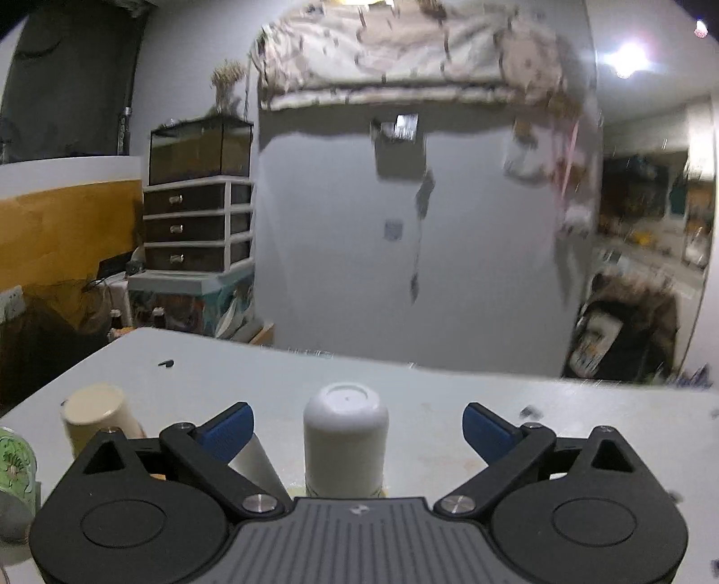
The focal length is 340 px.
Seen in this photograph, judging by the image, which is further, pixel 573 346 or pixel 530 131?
pixel 573 346

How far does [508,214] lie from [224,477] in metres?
1.026

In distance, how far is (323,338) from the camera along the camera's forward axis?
116.2 cm

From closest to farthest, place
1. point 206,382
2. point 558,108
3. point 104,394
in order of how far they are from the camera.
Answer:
point 104,394
point 206,382
point 558,108

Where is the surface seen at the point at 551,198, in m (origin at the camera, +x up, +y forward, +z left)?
(0.392, 0.840, -0.584)

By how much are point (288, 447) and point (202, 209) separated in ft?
2.590

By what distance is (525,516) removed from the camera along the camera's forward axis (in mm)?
52

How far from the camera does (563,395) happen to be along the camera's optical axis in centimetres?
40.3

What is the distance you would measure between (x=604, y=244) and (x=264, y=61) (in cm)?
283.0

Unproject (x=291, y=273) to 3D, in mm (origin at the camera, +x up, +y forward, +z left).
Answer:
(182, 1102, 222)

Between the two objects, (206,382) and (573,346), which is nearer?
(206,382)

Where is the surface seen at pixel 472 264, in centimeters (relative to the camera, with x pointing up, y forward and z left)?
(19.3, 97.5, -35.1)

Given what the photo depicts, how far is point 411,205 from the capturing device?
3.113 ft

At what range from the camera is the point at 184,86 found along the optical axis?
0.890 m

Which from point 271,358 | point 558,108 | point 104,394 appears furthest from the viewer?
point 558,108

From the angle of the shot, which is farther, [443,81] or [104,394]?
[443,81]

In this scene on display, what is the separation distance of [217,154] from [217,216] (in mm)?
186

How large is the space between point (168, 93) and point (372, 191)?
3.048 feet

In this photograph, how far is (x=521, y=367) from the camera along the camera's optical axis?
105.9cm

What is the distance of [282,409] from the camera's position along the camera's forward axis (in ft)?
1.214

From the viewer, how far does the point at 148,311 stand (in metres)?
0.897

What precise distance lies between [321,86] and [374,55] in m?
0.188

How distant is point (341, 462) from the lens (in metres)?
0.219
